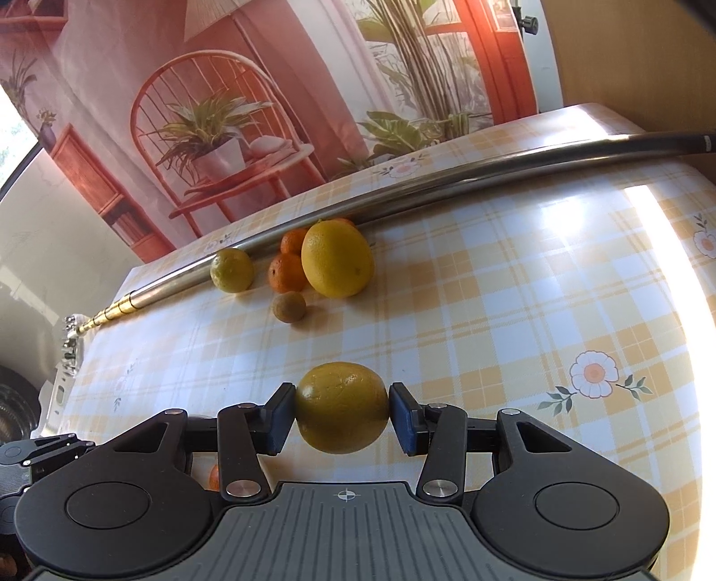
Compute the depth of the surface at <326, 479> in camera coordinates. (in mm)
~186 millimeters.
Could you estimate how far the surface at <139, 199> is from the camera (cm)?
~79.6 centimeters.
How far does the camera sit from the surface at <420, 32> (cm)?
~43.6 centimeters.
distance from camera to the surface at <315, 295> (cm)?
~29.1 centimeters.
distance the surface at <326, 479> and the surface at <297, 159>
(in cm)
~69.1 centimeters.
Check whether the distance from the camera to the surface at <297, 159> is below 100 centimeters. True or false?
True.
